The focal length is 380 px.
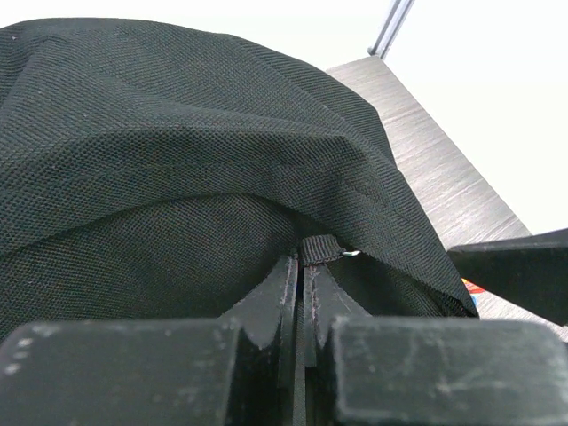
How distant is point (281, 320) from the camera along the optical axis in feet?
0.278

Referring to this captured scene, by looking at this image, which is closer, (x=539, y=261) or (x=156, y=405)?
(x=156, y=405)

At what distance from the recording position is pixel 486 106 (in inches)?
24.73

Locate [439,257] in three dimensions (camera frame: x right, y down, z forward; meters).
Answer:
(0.053, 0.015, 0.127)

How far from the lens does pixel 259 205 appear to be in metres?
0.130

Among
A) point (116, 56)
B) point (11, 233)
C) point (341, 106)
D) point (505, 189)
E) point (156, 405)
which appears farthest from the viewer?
point (505, 189)

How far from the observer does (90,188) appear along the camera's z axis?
106mm

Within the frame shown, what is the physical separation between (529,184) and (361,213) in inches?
24.49

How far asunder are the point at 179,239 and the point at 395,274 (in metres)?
0.073

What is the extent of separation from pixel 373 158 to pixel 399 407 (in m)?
0.109

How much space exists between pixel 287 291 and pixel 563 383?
75mm

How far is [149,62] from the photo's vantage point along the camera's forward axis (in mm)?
128

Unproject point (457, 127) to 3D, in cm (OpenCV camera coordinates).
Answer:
(32.1, -15.8, 68.9)

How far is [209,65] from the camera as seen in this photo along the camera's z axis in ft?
0.444

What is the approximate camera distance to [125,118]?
0.347 ft

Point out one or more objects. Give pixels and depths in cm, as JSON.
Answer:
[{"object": "bag", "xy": [151, 169], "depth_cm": 11.1}]

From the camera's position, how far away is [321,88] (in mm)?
153

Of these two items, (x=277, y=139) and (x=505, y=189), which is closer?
(x=277, y=139)
